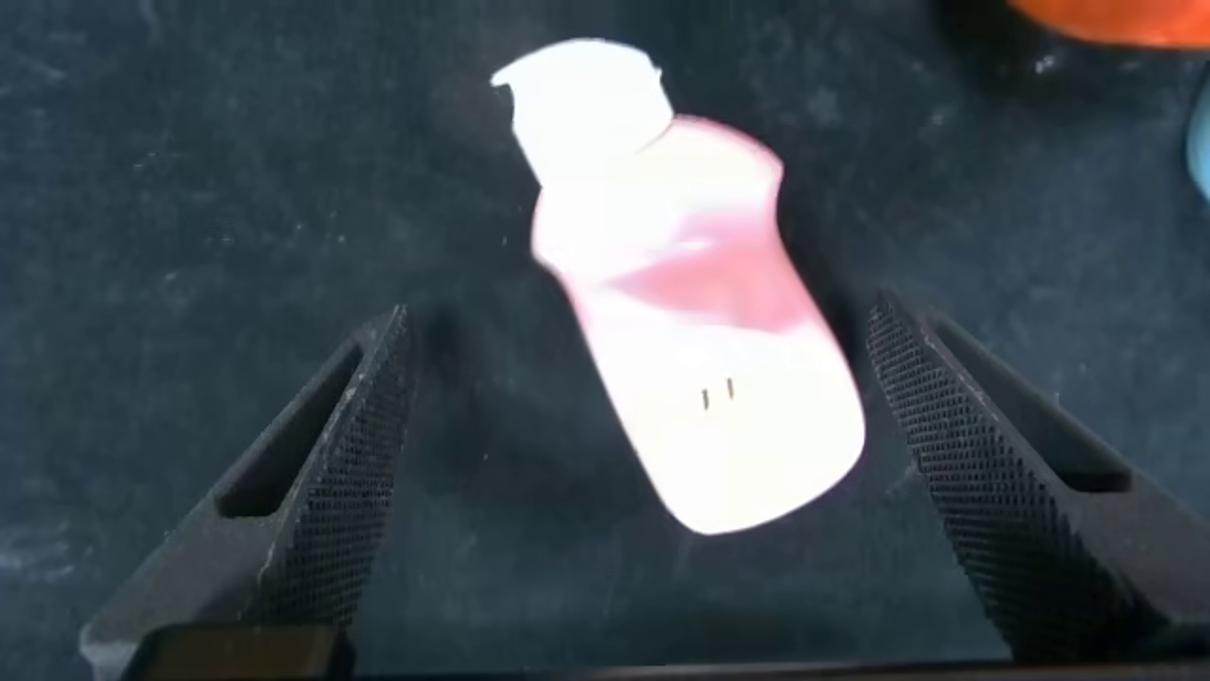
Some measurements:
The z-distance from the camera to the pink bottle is 13 cm.
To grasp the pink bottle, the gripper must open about 4 cm.
